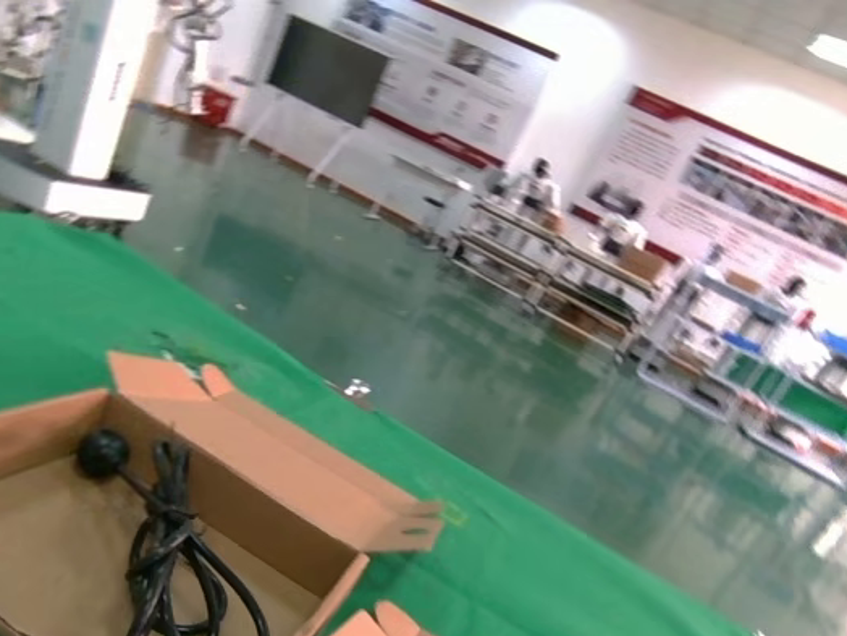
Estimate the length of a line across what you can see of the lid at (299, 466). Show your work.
Actual span ~ 31.3 cm
Edges: (112, 353), (431, 547)
Span in pixels = sqrt((431 - 112)**2 + (547 - 353)**2) = 373 px
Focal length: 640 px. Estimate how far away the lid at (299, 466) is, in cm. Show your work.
Depth = focal length * actual span / span in pixels = 640 * 31.3 / 373 = 53.7 cm
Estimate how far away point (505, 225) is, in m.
6.521
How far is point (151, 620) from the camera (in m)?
0.319
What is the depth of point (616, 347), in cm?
641.5
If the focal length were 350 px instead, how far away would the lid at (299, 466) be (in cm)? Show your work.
Depth = focal length * actual span / span in pixels = 350 * 31.3 / 373 = 29.4 cm
